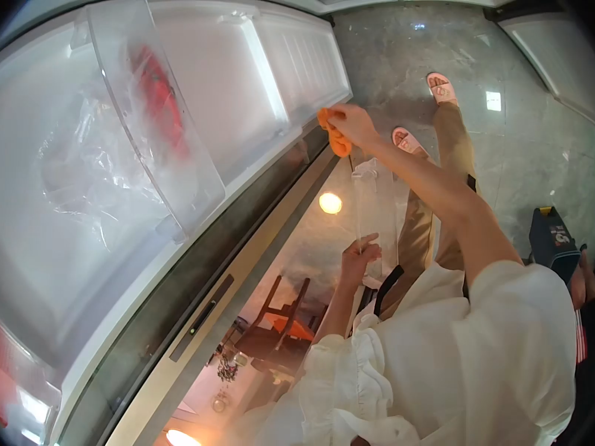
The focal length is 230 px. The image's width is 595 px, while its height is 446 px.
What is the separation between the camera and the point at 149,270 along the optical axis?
0.189m

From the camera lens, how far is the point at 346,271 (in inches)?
19.16

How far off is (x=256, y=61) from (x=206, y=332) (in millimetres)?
547

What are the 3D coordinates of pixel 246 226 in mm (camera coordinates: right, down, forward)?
(-121, 9, 532)

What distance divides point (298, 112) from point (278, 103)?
0.073m

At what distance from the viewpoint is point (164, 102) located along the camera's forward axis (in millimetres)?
158

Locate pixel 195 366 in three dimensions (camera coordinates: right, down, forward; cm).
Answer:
(-22.2, 31.2, 38.7)

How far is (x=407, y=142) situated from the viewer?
905 millimetres

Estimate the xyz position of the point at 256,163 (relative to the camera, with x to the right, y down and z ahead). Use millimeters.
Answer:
(-61, -89, 330)

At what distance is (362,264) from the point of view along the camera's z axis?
1.595 feet

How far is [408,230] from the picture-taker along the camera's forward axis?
68.0 centimetres

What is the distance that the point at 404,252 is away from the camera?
0.622m

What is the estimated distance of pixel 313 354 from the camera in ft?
0.742

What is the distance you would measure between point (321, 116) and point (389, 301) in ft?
1.490

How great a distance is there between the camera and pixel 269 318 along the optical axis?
2.511 metres
